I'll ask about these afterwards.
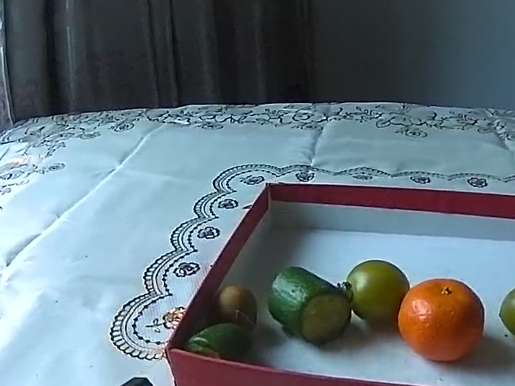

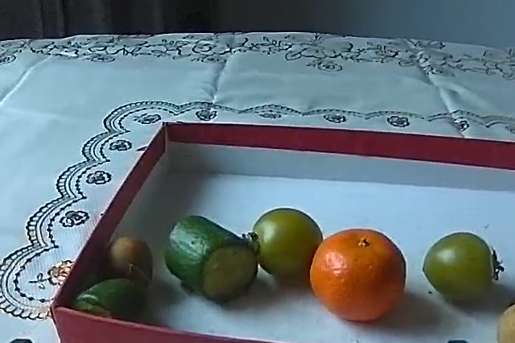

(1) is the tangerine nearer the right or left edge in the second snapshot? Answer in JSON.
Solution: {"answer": "right"}
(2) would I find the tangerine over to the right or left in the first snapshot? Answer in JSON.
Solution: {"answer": "right"}
